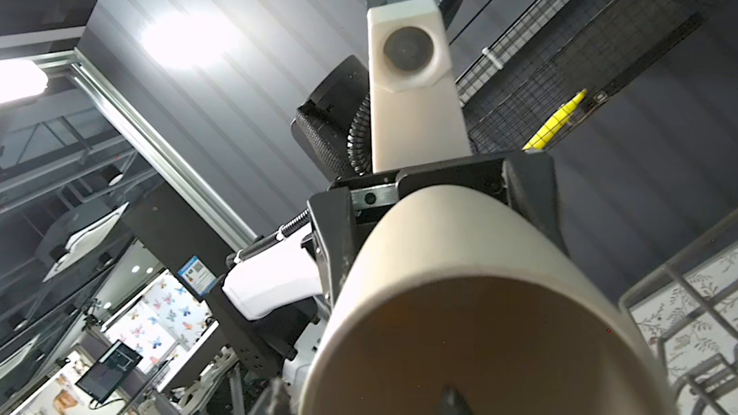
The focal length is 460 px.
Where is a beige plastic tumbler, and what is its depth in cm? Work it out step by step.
Location: (461, 271)
Endpoints: (308, 377), (662, 377)
Size in the image = 662 − 308 = 354 px
Physical size ≈ 6.5 cm
Depth = focal length × physical size ÷ size in the image = 460 × 6.5 ÷ 354 = 8.4 cm
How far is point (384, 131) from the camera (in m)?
0.217
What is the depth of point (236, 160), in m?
0.832
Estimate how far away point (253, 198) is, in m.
0.846
